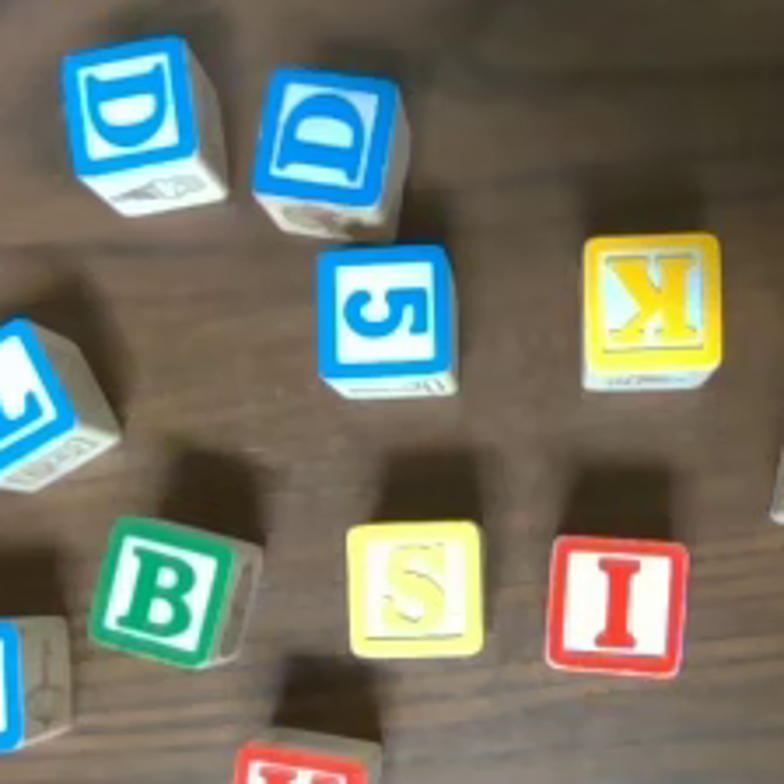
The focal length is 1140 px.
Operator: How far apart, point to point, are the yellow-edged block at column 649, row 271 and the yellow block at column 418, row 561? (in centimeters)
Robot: Around 8.3 cm.
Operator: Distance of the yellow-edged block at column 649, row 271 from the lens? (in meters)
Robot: I'd estimate 0.254 m.
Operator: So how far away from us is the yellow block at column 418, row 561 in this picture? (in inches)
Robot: Estimated at 10.2 in.
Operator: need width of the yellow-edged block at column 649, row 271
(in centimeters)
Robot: I'd say 2.9 cm.
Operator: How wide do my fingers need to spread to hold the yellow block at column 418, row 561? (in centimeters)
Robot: Just about 2.9 cm.
